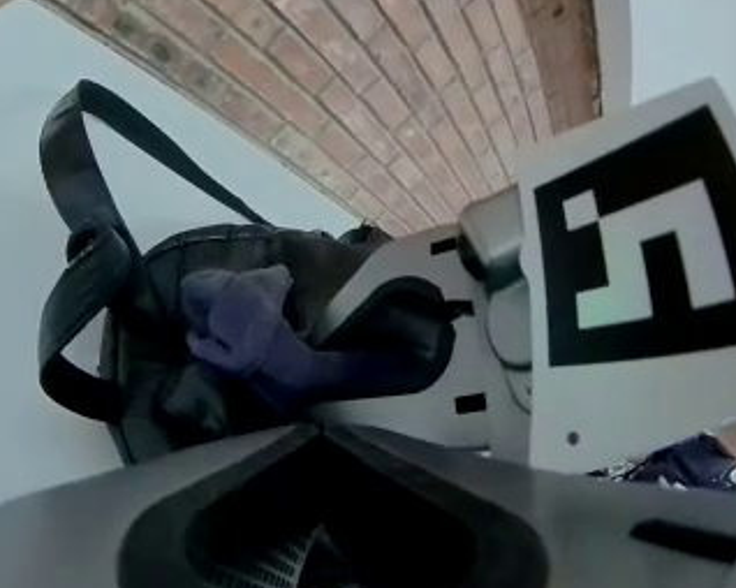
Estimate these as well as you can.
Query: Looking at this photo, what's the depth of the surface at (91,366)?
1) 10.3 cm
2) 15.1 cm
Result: 2)
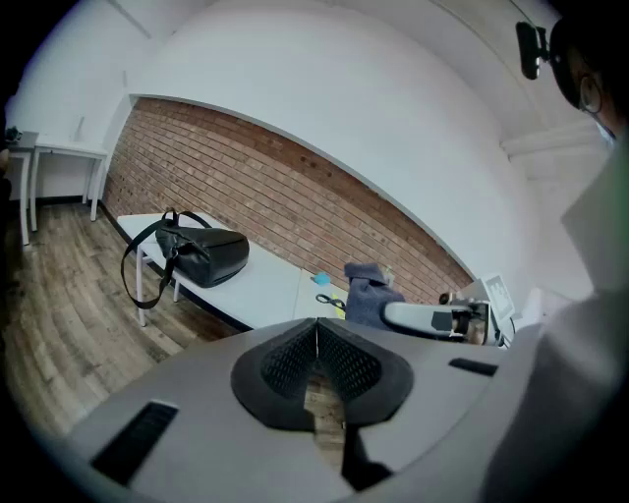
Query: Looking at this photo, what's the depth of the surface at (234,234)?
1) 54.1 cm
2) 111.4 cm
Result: 1)
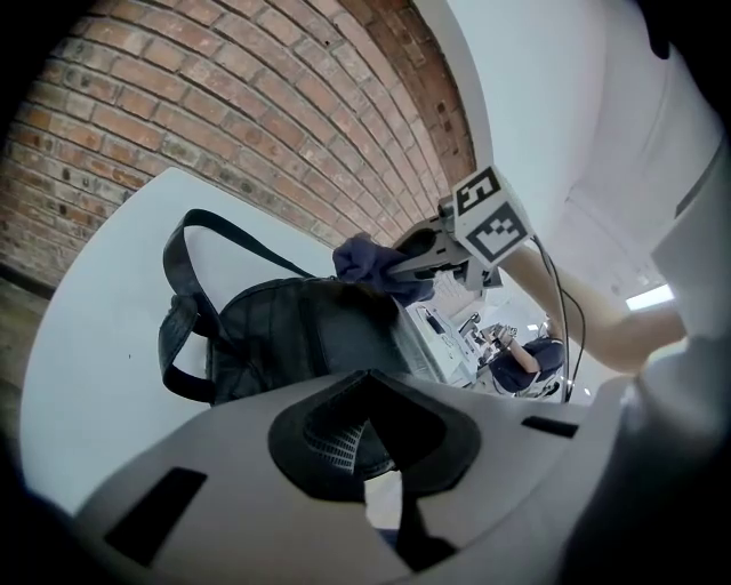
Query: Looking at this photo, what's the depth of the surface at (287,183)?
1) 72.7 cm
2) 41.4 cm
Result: 2)
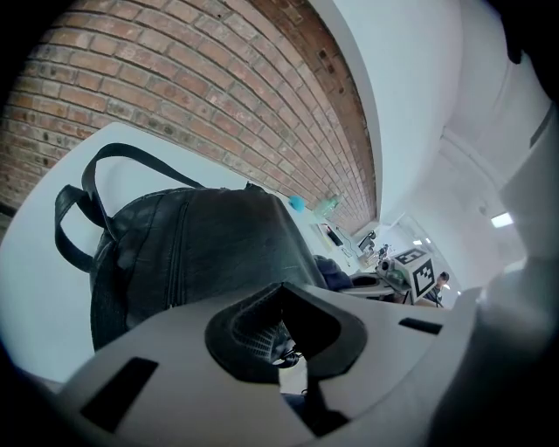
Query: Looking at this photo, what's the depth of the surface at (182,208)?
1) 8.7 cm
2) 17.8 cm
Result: 2)
